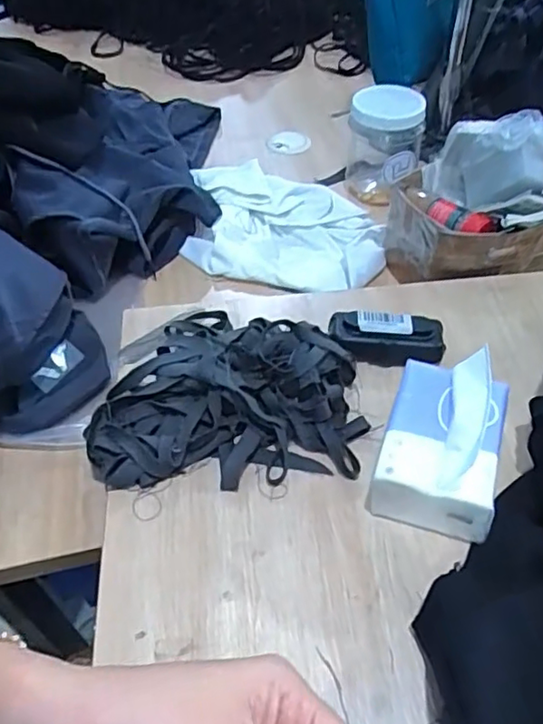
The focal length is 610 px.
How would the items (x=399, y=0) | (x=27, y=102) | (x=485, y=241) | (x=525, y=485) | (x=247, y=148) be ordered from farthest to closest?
(x=247, y=148)
(x=399, y=0)
(x=27, y=102)
(x=485, y=241)
(x=525, y=485)

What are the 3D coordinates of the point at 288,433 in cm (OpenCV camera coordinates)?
(1.5, 5.9, 50.7)

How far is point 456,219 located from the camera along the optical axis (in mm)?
647

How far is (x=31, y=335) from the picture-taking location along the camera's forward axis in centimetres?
54.8

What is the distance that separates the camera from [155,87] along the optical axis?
3.444 feet

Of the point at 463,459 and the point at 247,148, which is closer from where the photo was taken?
the point at 463,459

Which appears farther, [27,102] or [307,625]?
[27,102]

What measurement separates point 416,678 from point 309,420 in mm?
204

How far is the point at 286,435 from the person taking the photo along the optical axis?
50.7 centimetres

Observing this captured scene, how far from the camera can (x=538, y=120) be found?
62.2 cm

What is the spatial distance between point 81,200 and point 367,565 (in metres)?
0.459

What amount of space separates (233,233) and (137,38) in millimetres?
784

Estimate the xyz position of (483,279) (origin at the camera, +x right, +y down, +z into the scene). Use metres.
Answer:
(0.225, -0.087, 0.639)

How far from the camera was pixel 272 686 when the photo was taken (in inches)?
9.11

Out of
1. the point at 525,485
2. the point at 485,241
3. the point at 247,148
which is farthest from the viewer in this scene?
the point at 247,148

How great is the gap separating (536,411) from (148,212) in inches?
18.96

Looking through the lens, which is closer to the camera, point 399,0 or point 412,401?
point 412,401

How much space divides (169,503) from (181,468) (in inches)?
1.24

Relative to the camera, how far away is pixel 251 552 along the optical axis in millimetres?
451

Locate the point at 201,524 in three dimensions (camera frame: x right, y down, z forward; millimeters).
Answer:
(-53, 124, 468)

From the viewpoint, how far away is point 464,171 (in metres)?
0.673

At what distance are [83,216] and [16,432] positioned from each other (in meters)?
0.223

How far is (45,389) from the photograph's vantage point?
0.609m
